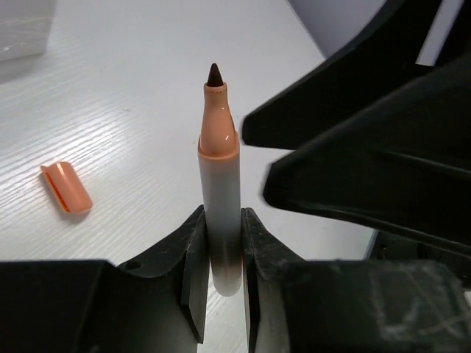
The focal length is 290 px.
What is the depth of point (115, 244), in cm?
23.4
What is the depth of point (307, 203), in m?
0.088
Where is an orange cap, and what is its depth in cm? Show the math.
Location: (64, 183)
Edge pixels: (53, 164), (81, 213)
Apparent span = √((81 − 53)² + (213 − 164)²) = 56 px
Real span ≈ 4.2 cm
Distance = focal length × real span ÷ apparent span = 290 × 4.2 ÷ 56 = 21.8 cm
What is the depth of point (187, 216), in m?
0.281
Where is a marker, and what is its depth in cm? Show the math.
Location: (218, 143)
Edge pixels: (201, 180), (239, 179)
Apparent span = √((239 − 201)² + (180 − 179)²) = 38 px
Real span ≈ 1.3 cm
Distance = focal length × real span ÷ apparent span = 290 × 1.3 ÷ 38 = 9.9 cm
